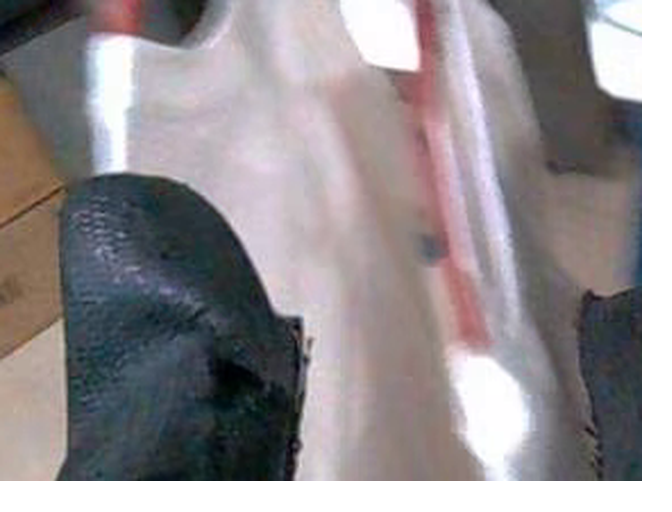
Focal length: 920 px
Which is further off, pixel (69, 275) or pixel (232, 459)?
Farther: pixel (69, 275)
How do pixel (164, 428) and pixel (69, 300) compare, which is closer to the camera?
It's pixel (164, 428).
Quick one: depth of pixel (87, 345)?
Depth: 8.0 centimetres.
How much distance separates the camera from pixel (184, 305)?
About 8.1 centimetres from the camera.
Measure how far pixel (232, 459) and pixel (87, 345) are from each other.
Best guess: 2.1 centimetres.
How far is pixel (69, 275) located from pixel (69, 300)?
Straight line: 0.3 centimetres.
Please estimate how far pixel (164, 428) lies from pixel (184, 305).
About 1.6 centimetres.
